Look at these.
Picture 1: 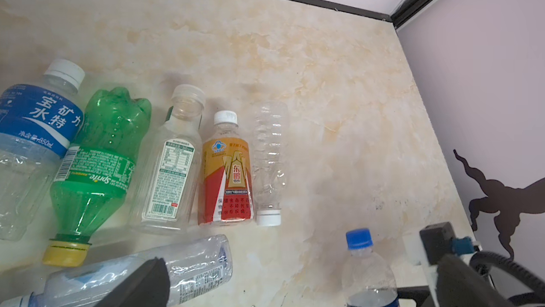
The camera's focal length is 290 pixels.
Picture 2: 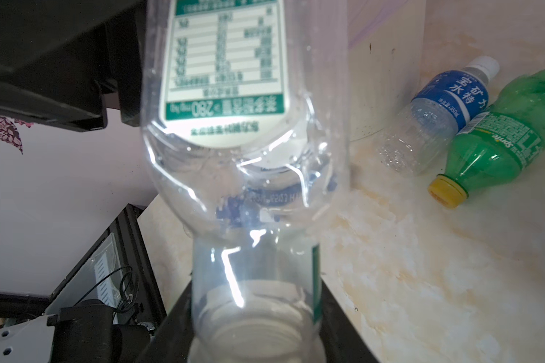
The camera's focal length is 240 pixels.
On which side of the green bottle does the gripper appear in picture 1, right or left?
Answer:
right
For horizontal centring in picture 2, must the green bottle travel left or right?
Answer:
left
